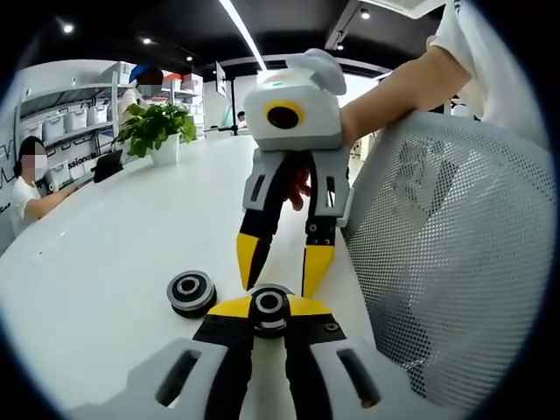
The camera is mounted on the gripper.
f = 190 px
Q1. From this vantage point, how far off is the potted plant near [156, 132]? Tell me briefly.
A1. The range from the camera to the potted plant near [156, 132] is 22.9 inches.

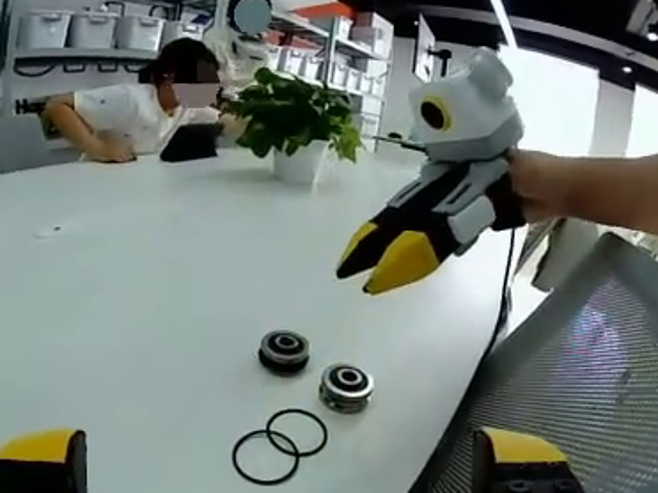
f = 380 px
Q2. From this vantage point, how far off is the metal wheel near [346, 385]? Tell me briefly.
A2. The range from the camera to the metal wheel near [346, 385] is 10.7 inches.

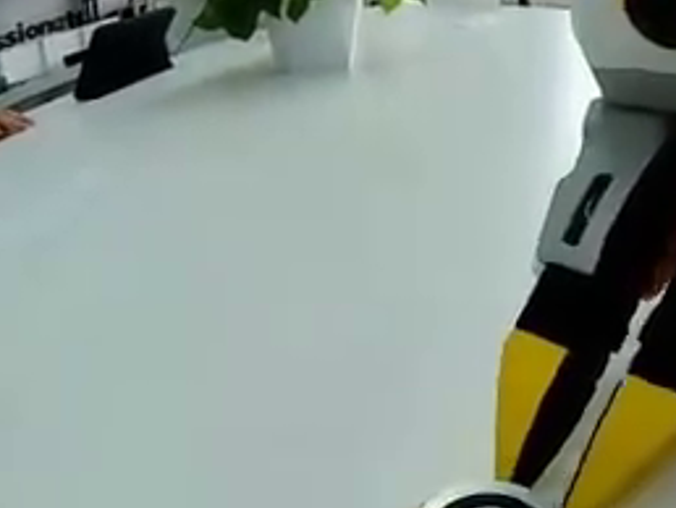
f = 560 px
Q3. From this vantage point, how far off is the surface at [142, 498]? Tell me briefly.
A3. The range from the camera to the surface at [142, 498] is 6.5 inches.

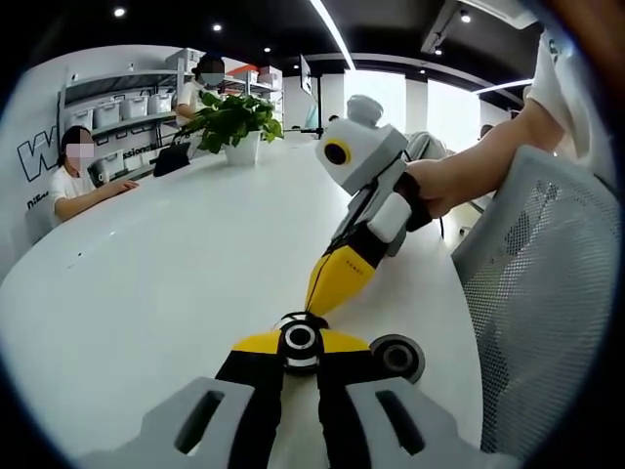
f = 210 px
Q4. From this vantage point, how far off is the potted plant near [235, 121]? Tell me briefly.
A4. The range from the camera to the potted plant near [235, 121] is 24.0 inches.

